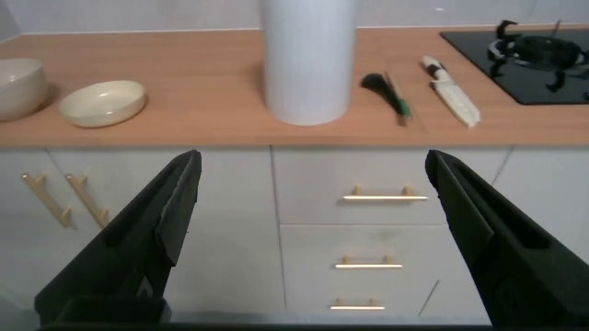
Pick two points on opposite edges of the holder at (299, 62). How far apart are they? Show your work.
Real size ~ 13.1 cm
Edges: (264, 62), (352, 62)
Size in the image = 352 - 264 = 88 px
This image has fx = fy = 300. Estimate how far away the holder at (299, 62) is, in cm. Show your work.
Distance from the camera = focal length * real size / size in the image = 300 * 13.1 / 88 = 44.7 cm
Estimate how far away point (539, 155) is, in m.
0.48
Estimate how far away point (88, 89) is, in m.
0.55
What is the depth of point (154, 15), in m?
0.89
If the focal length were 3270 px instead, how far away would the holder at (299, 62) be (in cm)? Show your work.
Distance from the camera = focal length * real size / size in the image = 3270 * 13.1 / 88 = 486.8 cm
